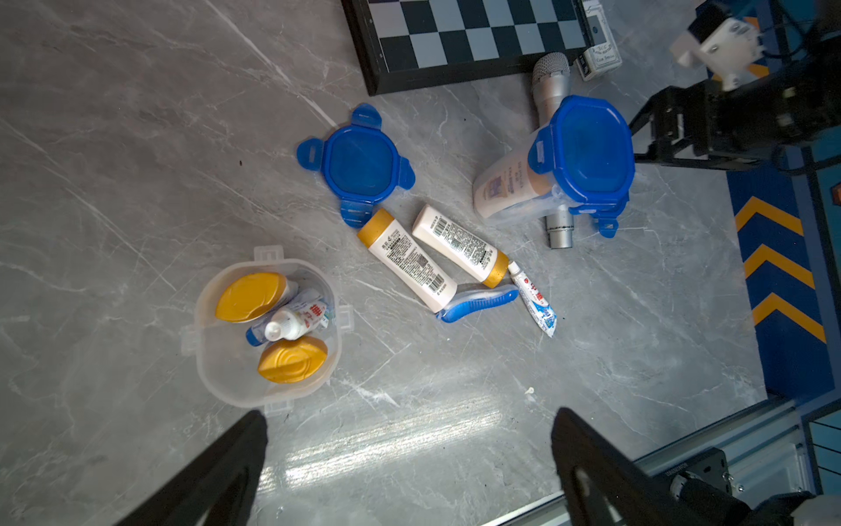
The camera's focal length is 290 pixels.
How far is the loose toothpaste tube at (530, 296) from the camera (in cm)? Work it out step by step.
True span ≈ 10.0 cm
Edges: (509, 265), (554, 330)
Span in pixels = √((554 - 509)² + (330 - 265)²) = 79 px
Distance = focal length · true span / span in pixels = 290 · 10.0 / 79 = 36.7 cm
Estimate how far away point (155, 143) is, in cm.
27.5
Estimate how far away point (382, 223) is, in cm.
30.9
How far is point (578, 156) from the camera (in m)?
0.23
